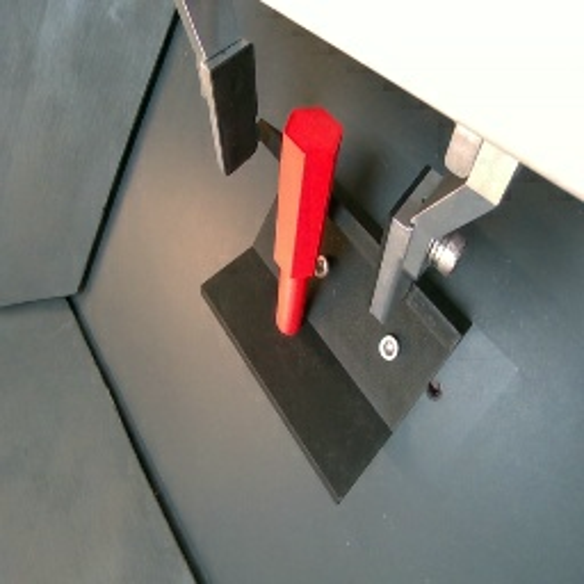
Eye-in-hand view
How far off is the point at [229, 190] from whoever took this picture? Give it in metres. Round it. Around 0.25 metres.
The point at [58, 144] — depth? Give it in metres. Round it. Estimated at 0.30 metres.
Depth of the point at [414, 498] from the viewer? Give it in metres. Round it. Looks like 0.19 metres.
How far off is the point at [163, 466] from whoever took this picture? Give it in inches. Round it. 12 inches, roughly.
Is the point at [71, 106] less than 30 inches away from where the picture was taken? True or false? true
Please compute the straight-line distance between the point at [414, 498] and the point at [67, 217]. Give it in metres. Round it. It comes to 0.32 metres.
